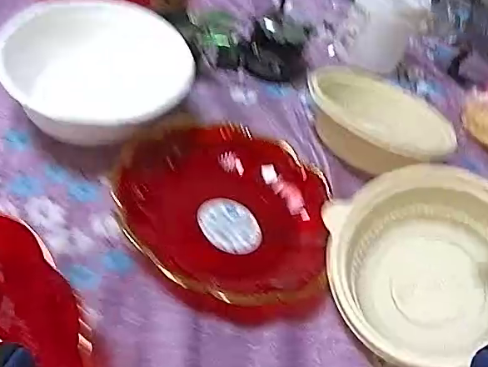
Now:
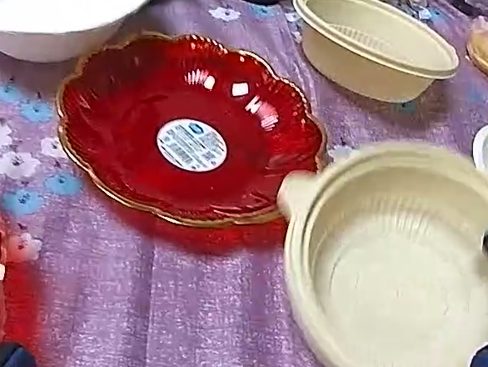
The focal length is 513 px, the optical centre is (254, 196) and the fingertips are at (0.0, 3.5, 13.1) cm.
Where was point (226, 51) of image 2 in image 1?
[252, 137]
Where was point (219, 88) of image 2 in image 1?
[249, 173]
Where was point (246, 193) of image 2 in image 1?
[280, 271]
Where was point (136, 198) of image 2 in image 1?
[185, 274]
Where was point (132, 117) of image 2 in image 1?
[175, 200]
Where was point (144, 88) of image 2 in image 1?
[183, 173]
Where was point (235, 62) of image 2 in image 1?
[261, 149]
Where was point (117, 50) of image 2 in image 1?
[159, 139]
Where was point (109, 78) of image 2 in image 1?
[152, 164]
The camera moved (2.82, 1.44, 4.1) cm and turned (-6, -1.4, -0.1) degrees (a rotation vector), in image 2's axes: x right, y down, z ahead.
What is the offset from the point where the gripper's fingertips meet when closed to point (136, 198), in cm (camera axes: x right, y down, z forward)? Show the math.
Same point in image 1: (185, 274)
Lens distortion: small
Corrected for the turn = (185, 274) rotated by (6, 1.4, 0.1) degrees = (198, 219)
Shift in x = 198 - 136 = 62 px
Pixels from centre = 198 - 254 = -56 px
Depth = (focal length · move right - pixels from centre · move ahead) / shift = (513 · 2.82 - (-56) · 4.1) / 62 = (1446.66 - (-229.6)) / 62 = 1676.26 / 62 = 27.0 cm
Right of the camera = (x - centre x) · depth / focal length = (136 - 254) · 27.0 / 513 = -6.2 cm
Down from the camera = (y - centre y) · depth / focal length = (198 - 196) · 27.0 / 513 = 0.1 cm
Offset = (right, down, depth) - fingertips = (-6.2, 0.1, 27.0) - (0.0, 3.5, 13.1) = (-6.2, -3.4, 13.9) cm
Between the fingers? no
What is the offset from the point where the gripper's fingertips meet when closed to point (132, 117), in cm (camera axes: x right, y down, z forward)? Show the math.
Same point in image 1: (175, 200)
Lens distortion: small
Corrected for the turn = (175, 200) rotated by (6, 1.4, 0.1) degrees = (187, 146)
Shift in x = 187 - 132 = 55 px
Pixels from centre = 187 - 254 = -67 px
Depth = (focal length · move right - pixels from centre · move ahead) / shift = (513 · 2.82 - (-67) · 4.1) / 55 = (1446.66 - (-274.7)) / 55 = 1721.36 / 55 = 31.3 cm
Right of the camera ≈ -7.6 cm
Down from the camera ≈ -4.9 cm
Offset = (right, down, depth) - fingertips = (-7.6, -4.9, 31.3) - (0.0, 3.5, 13.1) = (-7.6, -8.4, 18.2) cm
Between the fingers? no
